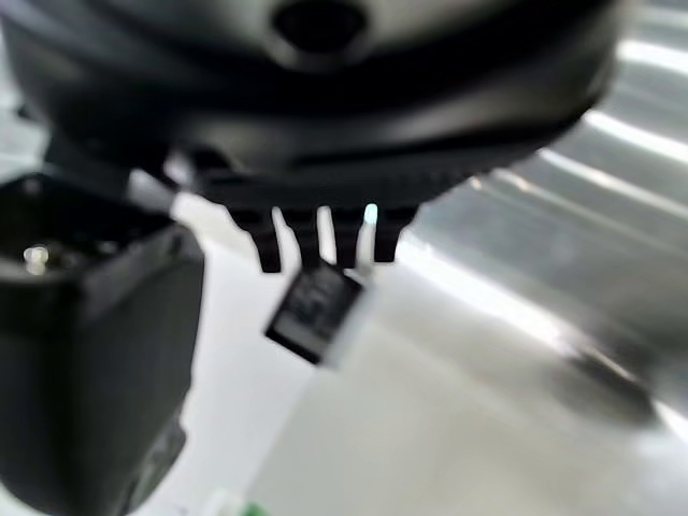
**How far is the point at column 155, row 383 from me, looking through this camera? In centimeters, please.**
8.8

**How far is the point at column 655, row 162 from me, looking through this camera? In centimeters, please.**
17.4

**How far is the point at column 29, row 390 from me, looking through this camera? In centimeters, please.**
6.6

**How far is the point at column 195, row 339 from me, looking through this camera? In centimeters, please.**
9.7

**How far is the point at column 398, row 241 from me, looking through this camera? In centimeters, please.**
14.4

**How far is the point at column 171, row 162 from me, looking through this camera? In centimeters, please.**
6.0

